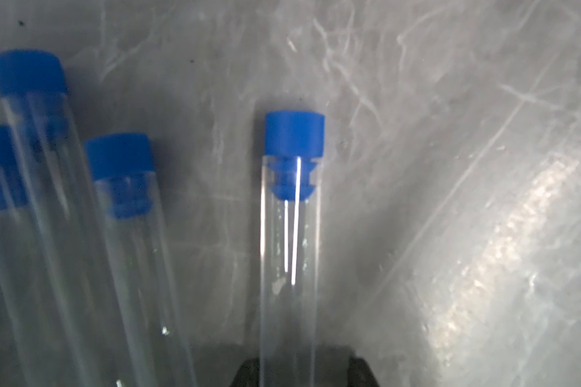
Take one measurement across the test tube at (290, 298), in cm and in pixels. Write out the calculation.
Actual size ≈ 1.6 cm
Opposite edges: (260, 297), (316, 299)
Size in pixels = √((316 − 260)² + (299 − 297)²) = 56 px
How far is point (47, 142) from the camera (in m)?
0.10
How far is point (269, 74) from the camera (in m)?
0.09
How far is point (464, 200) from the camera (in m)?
0.09
